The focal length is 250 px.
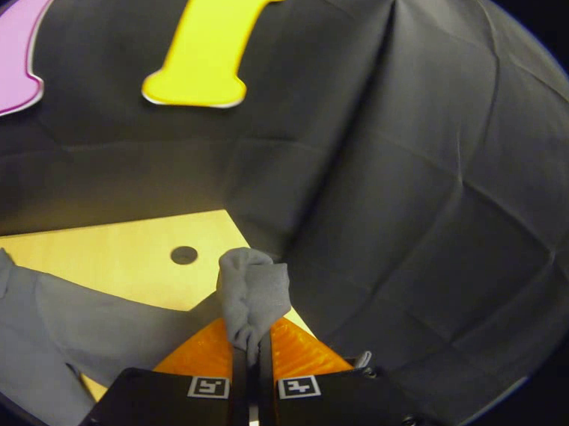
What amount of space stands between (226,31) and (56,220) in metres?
0.53

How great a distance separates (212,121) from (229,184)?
0.18 m

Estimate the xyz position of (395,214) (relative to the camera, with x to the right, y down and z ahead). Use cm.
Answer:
(24.6, 0.3, 49.0)

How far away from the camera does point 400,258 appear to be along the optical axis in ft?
1.64

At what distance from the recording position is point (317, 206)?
607 millimetres

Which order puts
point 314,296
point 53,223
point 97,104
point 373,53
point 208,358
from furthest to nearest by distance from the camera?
point 314,296 → point 373,53 → point 53,223 → point 97,104 → point 208,358

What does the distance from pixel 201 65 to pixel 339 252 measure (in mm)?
542

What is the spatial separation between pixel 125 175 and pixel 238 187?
10.22 inches

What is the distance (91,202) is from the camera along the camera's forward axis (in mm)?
363

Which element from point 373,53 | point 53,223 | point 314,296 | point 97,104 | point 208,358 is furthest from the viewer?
point 314,296

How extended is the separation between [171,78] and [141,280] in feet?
1.32

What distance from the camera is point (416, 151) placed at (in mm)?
441

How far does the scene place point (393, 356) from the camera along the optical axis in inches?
20.11

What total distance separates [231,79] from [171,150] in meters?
0.18

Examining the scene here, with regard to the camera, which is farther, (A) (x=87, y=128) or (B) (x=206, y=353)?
(A) (x=87, y=128)

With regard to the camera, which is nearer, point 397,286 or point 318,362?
point 318,362

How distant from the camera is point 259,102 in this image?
416 millimetres

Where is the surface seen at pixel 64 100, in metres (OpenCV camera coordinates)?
(-0.312, -0.192, 0.199)

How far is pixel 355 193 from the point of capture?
1.736 feet

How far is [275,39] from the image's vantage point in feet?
1.07

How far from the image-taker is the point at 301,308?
26.46 inches

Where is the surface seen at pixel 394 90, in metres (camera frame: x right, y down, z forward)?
(0.255, -0.297, 0.425)

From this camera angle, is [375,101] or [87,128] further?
[375,101]
